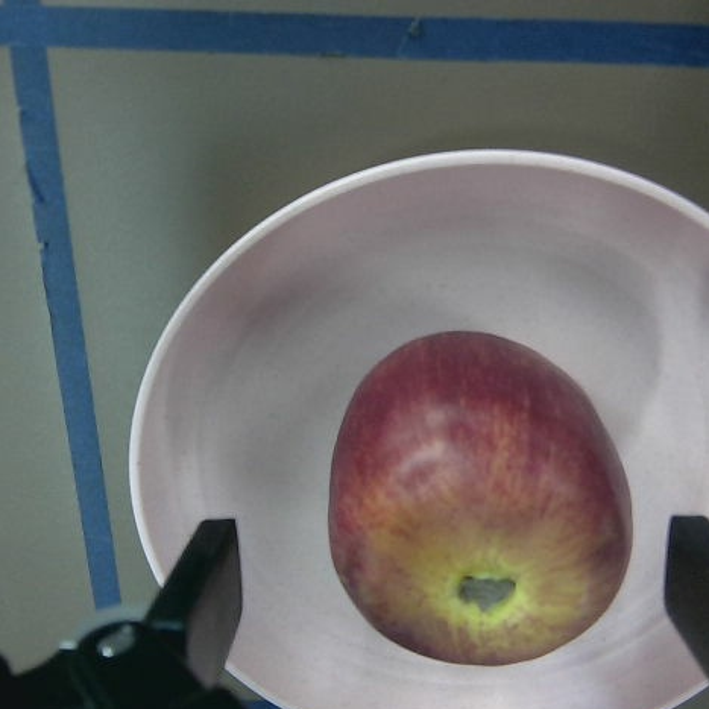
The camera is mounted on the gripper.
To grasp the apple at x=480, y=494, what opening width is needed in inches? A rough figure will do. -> 3
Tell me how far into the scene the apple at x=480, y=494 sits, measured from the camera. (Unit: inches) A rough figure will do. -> 6
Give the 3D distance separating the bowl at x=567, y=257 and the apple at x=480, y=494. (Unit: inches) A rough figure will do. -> 3
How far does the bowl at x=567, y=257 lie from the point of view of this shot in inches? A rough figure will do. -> 7
